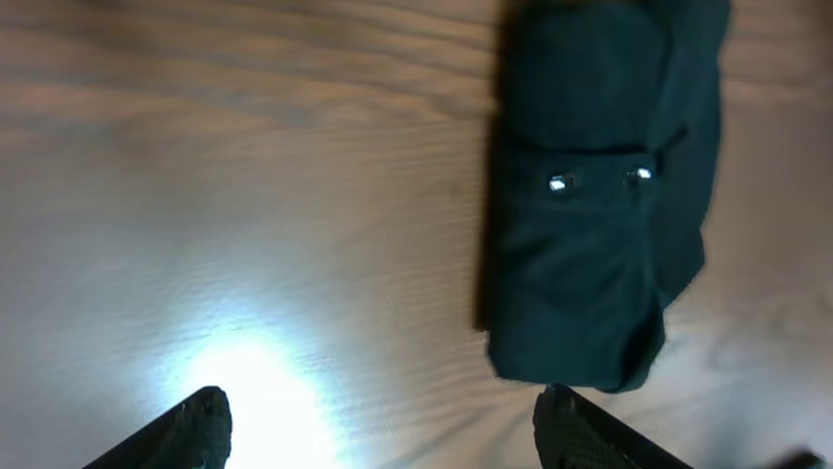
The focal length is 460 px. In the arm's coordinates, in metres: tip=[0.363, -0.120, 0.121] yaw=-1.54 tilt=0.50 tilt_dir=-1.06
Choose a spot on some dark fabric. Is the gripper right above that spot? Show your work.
Dark fabric: at (609, 85)
Going straight down, the gripper lands at: (256, 258)
Gap right in the picture ~ 0.158 m
Gap up in the picture ~ 0.080 m
Picture right, in the arm's axes = (cos(yaw), sin(yaw)) = (cos(-1.54), sin(-1.54)) = (0.031, -1.000)
Picture up, in the arm's axes = (-sin(yaw), cos(yaw)) = (1.000, 0.031)
Move = gap right * picture right + gap up * picture up = 0.158 * (0.031, -1.000) + 0.080 * (1.000, 0.031) = (0.085, -0.156) m
Goal = tip + move = (0.363, -0.120) + (0.085, -0.156) = (0.448, -0.276) m
Distance to move = sqrt(0.085**2 + (-0.156)**2) = 0.178 m
Lined up (within 0.02 m)? 0.178 >= 0.02, so no
